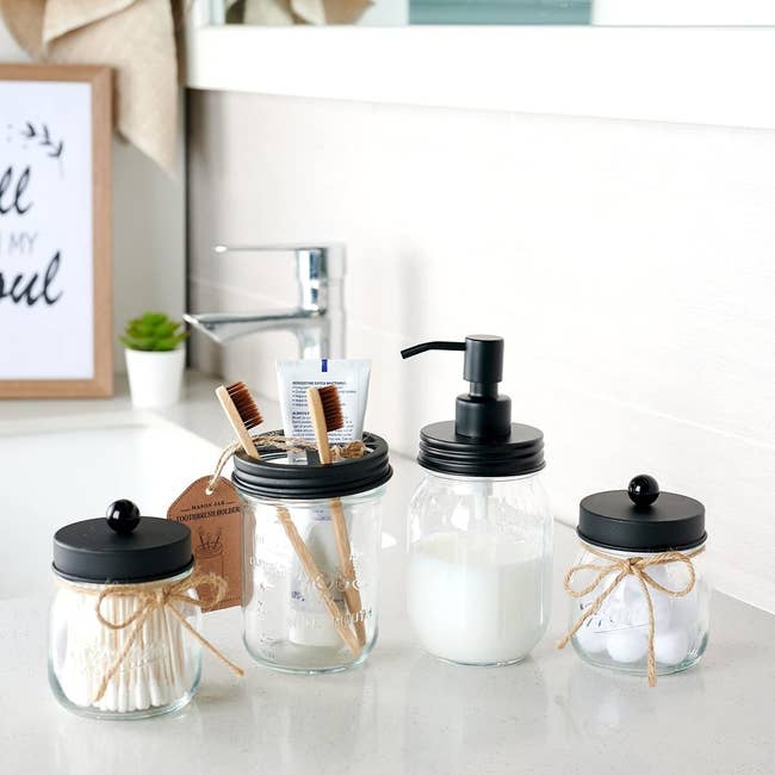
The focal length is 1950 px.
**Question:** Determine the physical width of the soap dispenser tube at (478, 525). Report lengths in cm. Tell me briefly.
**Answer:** Around 8.1 centimetres, I'd say.

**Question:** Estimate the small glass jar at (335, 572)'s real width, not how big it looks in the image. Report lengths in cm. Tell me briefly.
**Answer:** I'd estimate 7.6 centimetres.

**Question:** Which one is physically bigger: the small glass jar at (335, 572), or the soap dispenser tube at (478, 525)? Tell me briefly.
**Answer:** The soap dispenser tube, by longest dimension.

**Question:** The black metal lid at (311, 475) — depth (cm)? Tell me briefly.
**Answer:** 108.1 centimetres.

